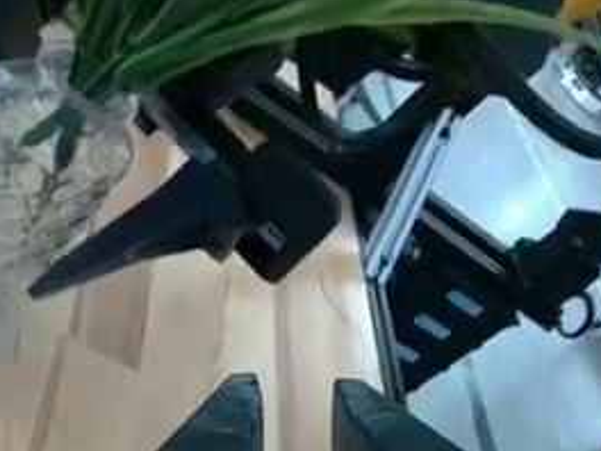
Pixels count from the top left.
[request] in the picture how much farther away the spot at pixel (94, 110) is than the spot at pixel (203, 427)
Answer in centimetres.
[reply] 15.8
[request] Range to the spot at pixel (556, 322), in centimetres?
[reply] 79.7
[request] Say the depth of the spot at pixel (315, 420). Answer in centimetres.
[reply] 42.8
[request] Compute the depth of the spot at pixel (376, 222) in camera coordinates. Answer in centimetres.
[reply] 64.7
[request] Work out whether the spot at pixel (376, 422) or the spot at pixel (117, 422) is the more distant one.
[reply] spot at pixel (117, 422)
